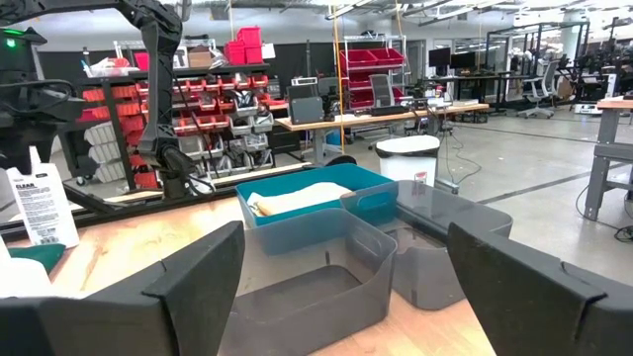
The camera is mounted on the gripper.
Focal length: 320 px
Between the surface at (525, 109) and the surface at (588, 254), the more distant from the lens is the surface at (525, 109).
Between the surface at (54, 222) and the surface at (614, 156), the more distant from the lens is the surface at (614, 156).
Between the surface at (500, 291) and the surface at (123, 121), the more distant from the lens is the surface at (123, 121).
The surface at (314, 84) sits 2.55 m from the camera.
